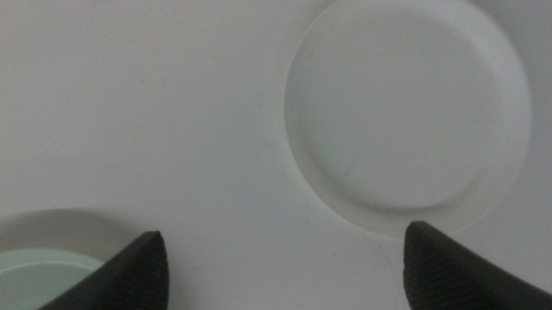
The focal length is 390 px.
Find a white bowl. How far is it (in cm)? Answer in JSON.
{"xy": [406, 112], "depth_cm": 29.3}
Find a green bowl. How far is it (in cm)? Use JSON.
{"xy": [43, 275], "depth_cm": 25.5}
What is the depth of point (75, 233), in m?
0.263
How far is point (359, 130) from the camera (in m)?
0.289
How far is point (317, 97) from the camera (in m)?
0.287
